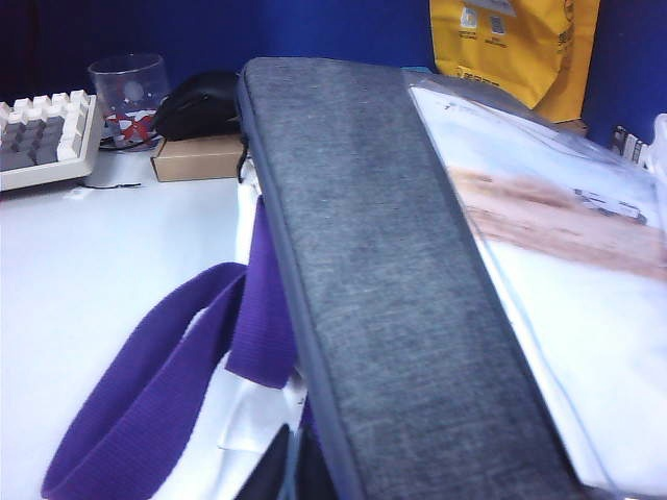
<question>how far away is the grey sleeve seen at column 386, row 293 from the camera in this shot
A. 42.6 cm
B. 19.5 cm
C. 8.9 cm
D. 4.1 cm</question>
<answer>B.</answer>
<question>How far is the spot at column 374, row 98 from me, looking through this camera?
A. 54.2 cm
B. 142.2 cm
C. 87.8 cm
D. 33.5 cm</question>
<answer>D.</answer>
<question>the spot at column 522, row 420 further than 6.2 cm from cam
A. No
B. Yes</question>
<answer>B.</answer>
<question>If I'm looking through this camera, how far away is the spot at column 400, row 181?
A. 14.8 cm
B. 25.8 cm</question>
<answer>B.</answer>
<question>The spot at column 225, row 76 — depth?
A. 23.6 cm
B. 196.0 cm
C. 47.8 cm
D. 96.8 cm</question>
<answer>C.</answer>
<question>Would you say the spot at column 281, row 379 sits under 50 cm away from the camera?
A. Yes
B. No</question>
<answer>A.</answer>
